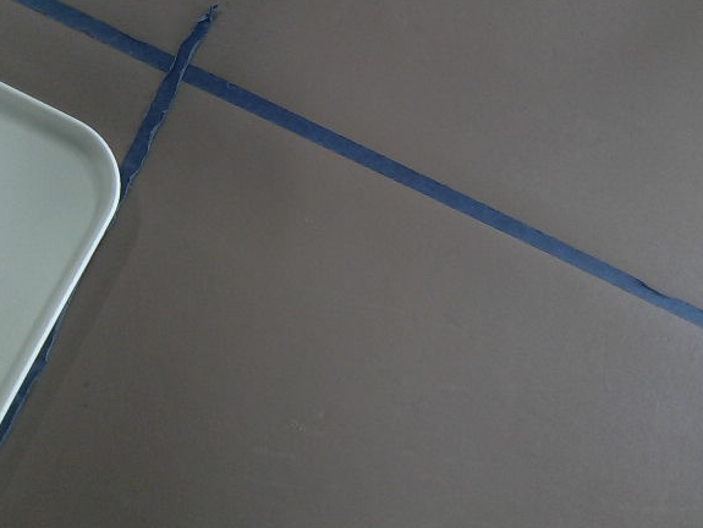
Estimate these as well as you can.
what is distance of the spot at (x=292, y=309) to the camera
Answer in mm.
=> 300 millimeters
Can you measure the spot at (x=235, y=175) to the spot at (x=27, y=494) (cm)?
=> 18 centimeters
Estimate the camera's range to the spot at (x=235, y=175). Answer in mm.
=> 297 millimeters
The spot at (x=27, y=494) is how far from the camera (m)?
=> 0.27 meters
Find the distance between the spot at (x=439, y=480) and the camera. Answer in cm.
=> 31 centimeters
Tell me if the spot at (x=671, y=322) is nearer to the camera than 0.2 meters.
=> Nope
